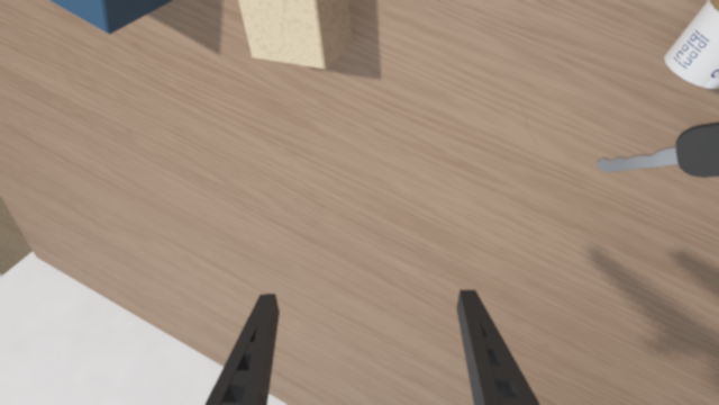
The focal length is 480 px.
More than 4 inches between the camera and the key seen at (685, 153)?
yes

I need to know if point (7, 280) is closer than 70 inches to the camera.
yes

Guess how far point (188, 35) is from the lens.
The distance between the lens and point (188, 35) is 11.1 inches.

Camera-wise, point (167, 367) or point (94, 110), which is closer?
Of point (167, 367) and point (94, 110), the one in front from the camera's view is point (94, 110).

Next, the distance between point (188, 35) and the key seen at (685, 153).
The direct distance between point (188, 35) and the key seen at (685, 153) works out to 10.3 inches.

